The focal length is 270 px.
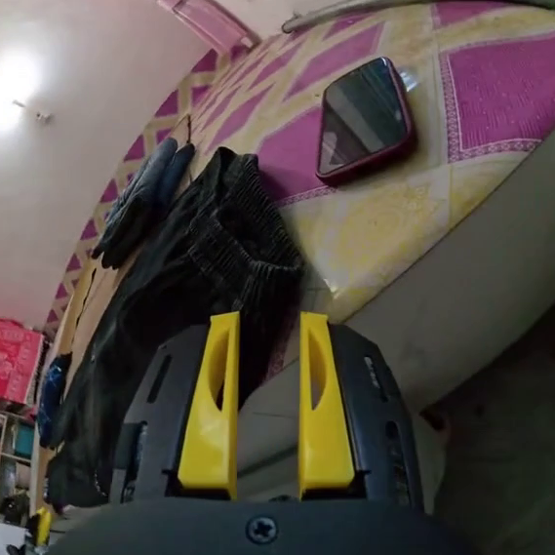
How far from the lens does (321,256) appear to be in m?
0.21

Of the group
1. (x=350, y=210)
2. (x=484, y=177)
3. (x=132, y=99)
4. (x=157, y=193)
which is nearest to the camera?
(x=484, y=177)

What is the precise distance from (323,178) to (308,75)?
1.154ft

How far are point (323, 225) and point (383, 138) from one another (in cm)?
8.9

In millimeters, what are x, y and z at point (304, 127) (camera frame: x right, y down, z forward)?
(36, -197, 338)

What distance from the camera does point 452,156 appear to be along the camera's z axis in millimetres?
167

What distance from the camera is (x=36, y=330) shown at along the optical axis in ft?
7.98

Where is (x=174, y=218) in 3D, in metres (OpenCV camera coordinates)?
(-0.180, -0.106, 0.464)

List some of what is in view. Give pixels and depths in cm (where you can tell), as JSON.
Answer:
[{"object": "red case", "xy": [366, 120], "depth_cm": 22.9}, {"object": "jeans", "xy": [190, 281]}, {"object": "pink-and-yellow patterned sheet", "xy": [405, 193], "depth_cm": 18.2}]

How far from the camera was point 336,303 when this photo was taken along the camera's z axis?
18.1 cm

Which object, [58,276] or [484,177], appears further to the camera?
[58,276]

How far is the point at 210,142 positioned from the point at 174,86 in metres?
1.52

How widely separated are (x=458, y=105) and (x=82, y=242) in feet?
8.87

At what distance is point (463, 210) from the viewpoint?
14.6 cm

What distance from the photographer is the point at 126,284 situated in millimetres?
564

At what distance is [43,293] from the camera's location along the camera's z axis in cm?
224.4

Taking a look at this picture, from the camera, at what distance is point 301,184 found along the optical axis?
275 millimetres

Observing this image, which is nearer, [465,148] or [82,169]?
[465,148]
